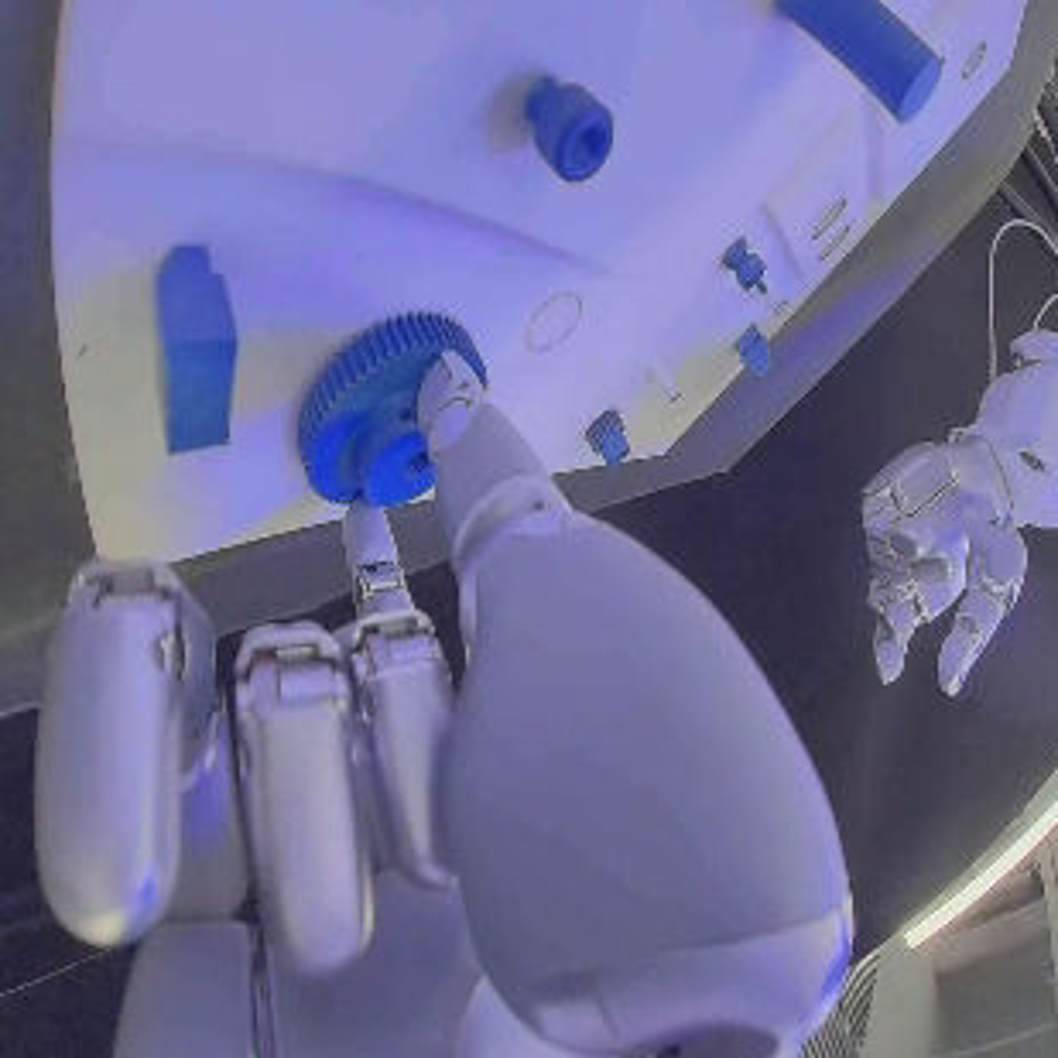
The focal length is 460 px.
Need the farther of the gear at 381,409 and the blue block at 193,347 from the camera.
the gear
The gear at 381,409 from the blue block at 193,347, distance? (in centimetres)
approximately 6.2 centimetres
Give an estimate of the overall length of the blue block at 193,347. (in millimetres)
approximately 32 millimetres
